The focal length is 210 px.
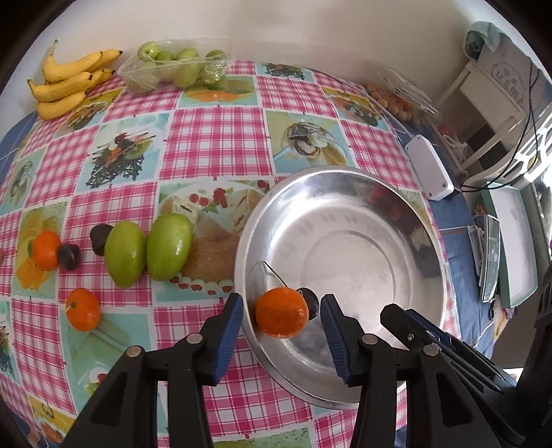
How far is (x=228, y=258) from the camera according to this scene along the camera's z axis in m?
0.183

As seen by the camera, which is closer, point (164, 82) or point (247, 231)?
point (247, 231)

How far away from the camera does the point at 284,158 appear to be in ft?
0.776

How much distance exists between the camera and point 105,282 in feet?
0.474

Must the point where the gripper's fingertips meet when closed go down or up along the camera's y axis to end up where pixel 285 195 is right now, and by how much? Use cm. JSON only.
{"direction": "up", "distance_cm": 7.7}

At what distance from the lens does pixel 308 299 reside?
16.6cm

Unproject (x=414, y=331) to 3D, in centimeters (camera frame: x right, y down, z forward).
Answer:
(8.7, 5.7, 10.8)

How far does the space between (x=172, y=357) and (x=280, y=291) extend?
90mm

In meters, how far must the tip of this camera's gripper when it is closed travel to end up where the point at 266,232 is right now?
0.070

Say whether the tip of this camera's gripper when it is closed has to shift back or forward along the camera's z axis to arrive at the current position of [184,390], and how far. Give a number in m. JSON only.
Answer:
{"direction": "back", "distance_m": 0.082}

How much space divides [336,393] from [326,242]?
0.475 feet

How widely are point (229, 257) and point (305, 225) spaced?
0.081 meters

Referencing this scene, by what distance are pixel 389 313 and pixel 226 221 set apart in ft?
0.536

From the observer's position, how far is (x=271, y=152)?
0.236 metres

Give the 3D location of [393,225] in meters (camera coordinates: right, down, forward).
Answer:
(0.141, -0.021, 0.235)

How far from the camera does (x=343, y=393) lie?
143 millimetres

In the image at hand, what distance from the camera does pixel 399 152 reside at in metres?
0.309

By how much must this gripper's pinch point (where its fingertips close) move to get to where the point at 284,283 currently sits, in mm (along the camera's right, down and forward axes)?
(4, 1, 52)

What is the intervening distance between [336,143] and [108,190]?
11.66 inches

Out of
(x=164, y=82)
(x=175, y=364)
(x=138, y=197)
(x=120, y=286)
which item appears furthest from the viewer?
(x=164, y=82)

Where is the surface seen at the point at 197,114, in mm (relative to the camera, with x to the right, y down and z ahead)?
(-110, -170, 230)

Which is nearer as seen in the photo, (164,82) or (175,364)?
(175,364)

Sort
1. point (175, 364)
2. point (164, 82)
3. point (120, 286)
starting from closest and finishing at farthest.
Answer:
point (175, 364) < point (120, 286) < point (164, 82)

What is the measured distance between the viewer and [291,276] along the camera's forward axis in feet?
0.623

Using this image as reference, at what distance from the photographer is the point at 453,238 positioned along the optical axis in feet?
0.913

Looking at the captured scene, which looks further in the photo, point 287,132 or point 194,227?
point 287,132

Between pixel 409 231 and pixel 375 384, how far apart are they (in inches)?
8.87
